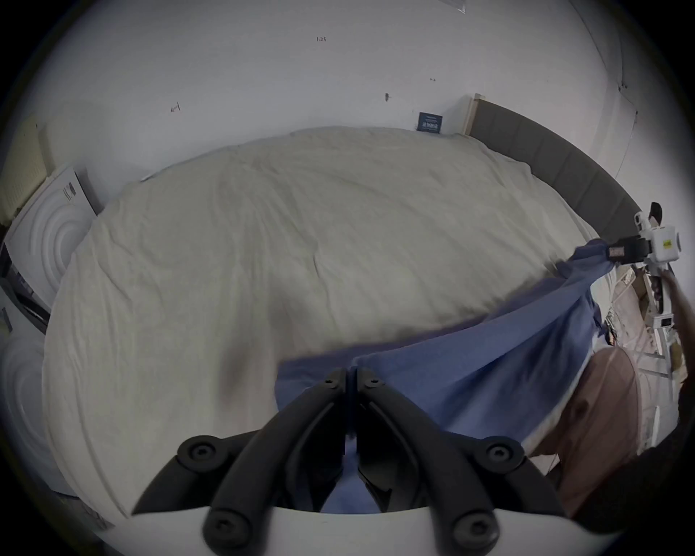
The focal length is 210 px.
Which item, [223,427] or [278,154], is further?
[278,154]

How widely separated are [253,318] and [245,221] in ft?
0.625

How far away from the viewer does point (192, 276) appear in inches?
9.81

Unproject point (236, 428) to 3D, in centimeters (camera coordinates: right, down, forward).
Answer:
(-11.0, 14.8, 14.9)

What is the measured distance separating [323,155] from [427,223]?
383mm

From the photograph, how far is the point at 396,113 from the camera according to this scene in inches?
33.14

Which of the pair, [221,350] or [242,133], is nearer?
[221,350]

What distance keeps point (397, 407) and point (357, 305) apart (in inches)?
6.90

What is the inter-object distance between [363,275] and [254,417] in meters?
0.210

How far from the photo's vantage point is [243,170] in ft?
1.529

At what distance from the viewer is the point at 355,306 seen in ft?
0.791

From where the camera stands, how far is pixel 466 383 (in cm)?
19.1

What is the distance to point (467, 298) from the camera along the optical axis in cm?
26.3

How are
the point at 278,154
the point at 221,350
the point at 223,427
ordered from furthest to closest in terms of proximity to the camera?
1. the point at 278,154
2. the point at 221,350
3. the point at 223,427

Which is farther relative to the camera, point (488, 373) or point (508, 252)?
point (508, 252)

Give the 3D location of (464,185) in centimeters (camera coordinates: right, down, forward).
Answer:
(32.1, -25.5, 47.1)

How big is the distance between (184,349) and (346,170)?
19.13 inches

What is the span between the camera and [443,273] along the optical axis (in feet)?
0.936

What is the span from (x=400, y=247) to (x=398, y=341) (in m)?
0.150

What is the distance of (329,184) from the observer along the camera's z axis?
40.8 cm

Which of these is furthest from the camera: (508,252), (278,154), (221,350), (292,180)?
(278,154)

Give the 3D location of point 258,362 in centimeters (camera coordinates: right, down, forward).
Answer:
(-9.3, 8.8, 19.3)

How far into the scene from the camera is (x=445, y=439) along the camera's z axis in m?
0.047
